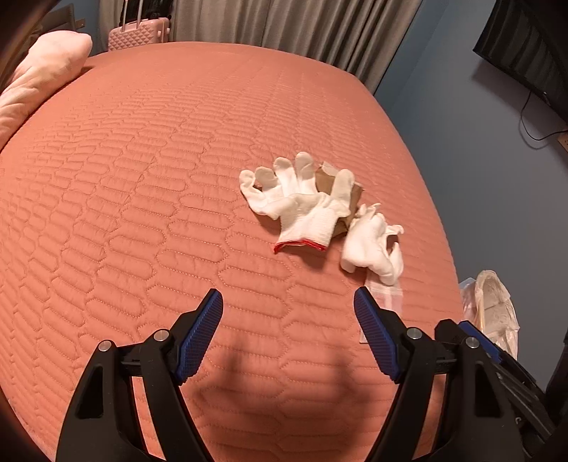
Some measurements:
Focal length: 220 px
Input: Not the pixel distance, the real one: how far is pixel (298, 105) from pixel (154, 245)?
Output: 41.0 cm
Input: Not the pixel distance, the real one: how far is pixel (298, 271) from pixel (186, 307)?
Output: 11.2 cm
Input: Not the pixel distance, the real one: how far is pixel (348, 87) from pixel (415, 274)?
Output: 71.9 cm
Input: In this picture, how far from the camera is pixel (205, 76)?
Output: 43.4 cm
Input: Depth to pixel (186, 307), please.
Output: 16.7 cm
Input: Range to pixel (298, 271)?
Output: 21.5 cm
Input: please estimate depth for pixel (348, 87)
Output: 65.7 cm
